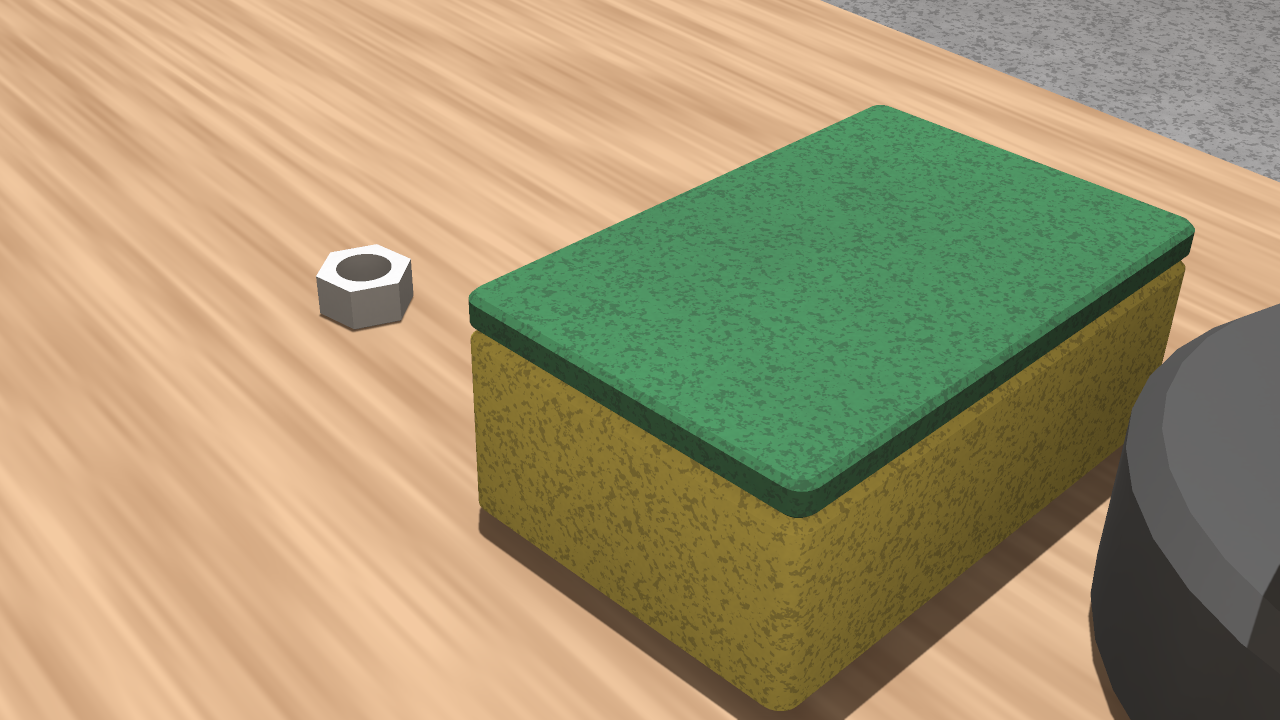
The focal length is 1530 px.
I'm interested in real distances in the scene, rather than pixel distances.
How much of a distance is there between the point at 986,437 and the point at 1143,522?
27 mm

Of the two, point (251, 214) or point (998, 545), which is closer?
point (998, 545)

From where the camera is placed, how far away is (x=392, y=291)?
0.288 m

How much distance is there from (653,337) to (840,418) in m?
0.031

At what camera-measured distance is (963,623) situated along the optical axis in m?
0.225

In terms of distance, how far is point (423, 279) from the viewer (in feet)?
1.002

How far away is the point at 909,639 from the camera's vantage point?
0.222m

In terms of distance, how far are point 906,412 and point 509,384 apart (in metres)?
0.059

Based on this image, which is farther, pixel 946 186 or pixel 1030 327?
pixel 946 186

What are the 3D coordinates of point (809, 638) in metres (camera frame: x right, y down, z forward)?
(0.022, 0.037, 0.202)

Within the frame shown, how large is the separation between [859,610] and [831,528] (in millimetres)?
22

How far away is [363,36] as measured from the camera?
412mm

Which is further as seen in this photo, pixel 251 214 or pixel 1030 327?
pixel 251 214

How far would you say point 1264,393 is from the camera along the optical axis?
0.705 feet

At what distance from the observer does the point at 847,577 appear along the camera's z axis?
203mm

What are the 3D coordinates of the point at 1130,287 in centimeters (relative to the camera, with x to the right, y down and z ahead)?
(7.5, -1.1, 23.3)

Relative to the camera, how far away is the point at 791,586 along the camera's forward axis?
19.5cm
